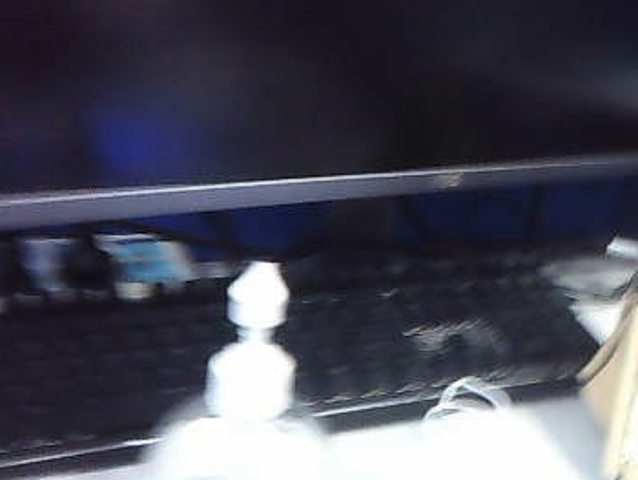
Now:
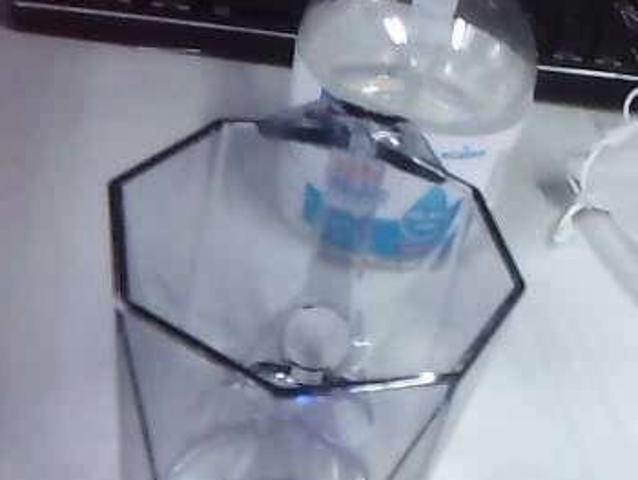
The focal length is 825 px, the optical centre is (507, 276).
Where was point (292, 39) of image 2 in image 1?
[141, 444]
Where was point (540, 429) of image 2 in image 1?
out of view
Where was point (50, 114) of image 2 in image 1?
out of view
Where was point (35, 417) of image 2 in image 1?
out of view
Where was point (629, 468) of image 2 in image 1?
out of view
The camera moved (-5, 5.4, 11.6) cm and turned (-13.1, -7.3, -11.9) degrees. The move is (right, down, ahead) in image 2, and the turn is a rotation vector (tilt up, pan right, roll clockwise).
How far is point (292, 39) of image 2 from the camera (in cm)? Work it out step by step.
Same point in image 1: (141, 444)
Lens distortion: small
With the camera's turn undone = (141, 444) rotated by (13.1, 7.3, 11.9) degrees = (257, 187)
Parallax in y = 187 - 39 = 148 px
Pixels from centre = 187 - 276 = -89 px
Depth = (focal length * move down - pixels from centre * move ahead) / parallax = (825 * 5.4 - (-89) * 11.6) / 148 = (4455 - (-1032.4)) / 148 = 5487.4 / 148 = 37.1 cm
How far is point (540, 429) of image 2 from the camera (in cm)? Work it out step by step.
Same point in image 1: out of view, so can't triangulate
Estimated depth ~ 27.8 cm
